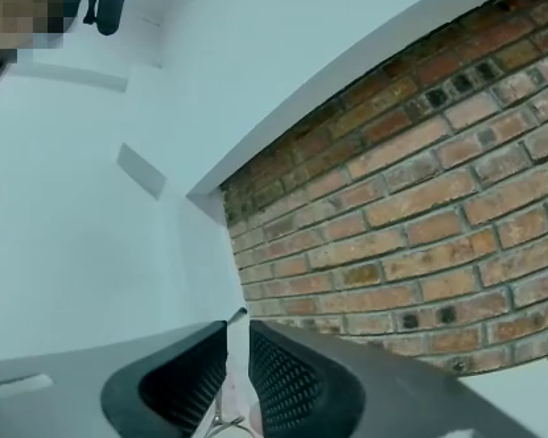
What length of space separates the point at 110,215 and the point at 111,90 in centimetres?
62.6

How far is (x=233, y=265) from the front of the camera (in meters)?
0.72

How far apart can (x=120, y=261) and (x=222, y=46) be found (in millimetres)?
768

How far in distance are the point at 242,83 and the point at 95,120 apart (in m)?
0.62

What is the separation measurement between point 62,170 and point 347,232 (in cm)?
88.8

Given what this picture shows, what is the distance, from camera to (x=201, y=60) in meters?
0.60

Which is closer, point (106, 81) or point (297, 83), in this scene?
point (297, 83)

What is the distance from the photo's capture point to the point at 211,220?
2.387ft

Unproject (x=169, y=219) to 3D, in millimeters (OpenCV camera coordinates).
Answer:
(-361, 0, 628)

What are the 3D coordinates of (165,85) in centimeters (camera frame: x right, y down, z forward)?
(-52.5, -69.8, 81.2)

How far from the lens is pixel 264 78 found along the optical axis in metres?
0.42

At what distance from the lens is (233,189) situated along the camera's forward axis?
741 millimetres

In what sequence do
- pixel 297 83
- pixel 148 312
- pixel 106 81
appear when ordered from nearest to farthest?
pixel 297 83 < pixel 148 312 < pixel 106 81

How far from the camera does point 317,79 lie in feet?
1.22

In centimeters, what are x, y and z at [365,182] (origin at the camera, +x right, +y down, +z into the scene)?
(20.8, -8.2, 44.2)

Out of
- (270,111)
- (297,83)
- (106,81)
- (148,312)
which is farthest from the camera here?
(106,81)

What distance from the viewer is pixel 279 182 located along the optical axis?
598 millimetres

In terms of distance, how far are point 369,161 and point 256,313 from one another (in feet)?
1.88

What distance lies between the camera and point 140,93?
2.340 feet

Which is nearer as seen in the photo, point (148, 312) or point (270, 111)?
point (270, 111)

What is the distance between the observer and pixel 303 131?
0.55 meters

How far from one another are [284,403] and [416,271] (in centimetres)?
41.3

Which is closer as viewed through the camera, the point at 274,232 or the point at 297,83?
the point at 297,83
